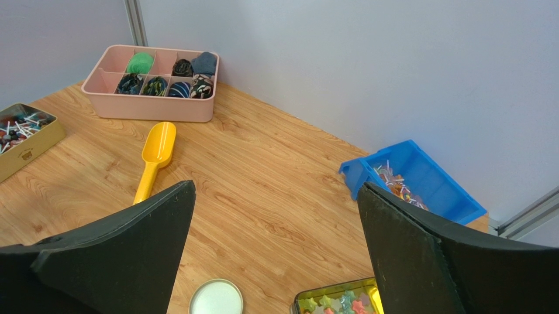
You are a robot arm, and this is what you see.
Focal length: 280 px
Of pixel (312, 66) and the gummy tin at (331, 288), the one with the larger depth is pixel (312, 66).
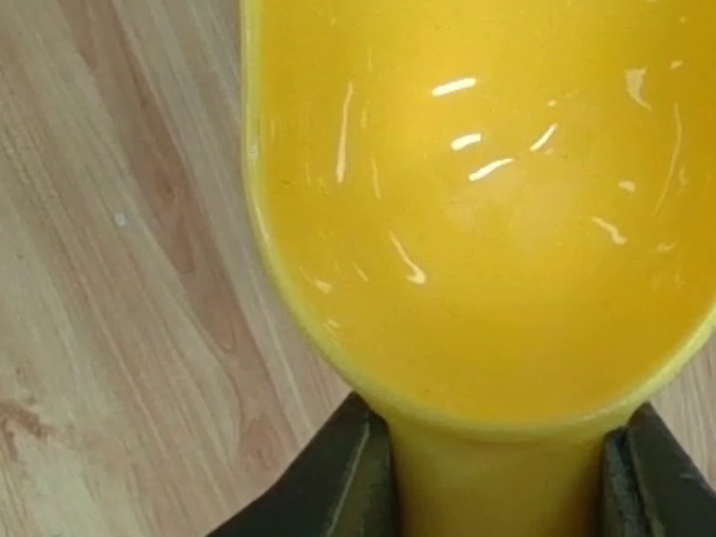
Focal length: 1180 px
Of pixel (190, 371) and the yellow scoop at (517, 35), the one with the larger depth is pixel (190, 371).
